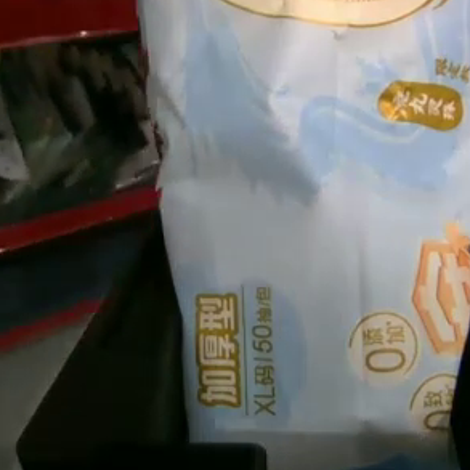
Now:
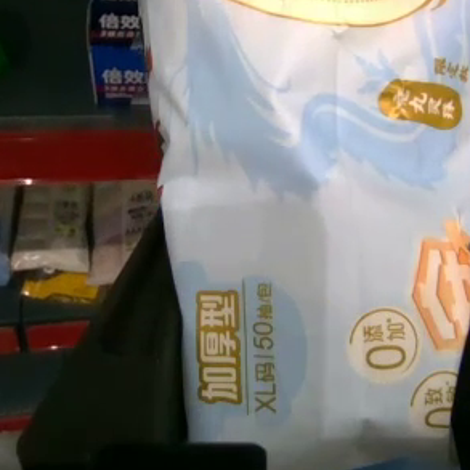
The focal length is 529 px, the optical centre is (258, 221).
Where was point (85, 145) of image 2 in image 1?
out of view
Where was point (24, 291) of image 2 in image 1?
out of view
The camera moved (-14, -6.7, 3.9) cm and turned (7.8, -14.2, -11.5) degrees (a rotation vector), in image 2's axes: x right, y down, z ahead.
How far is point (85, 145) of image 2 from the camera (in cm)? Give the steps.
Match in image 1: out of view, so can't triangulate
Estimated depth ~ 36.7 cm
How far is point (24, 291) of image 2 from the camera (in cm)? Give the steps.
Match in image 1: out of view, so can't triangulate
Estimated depth ~ 72.5 cm
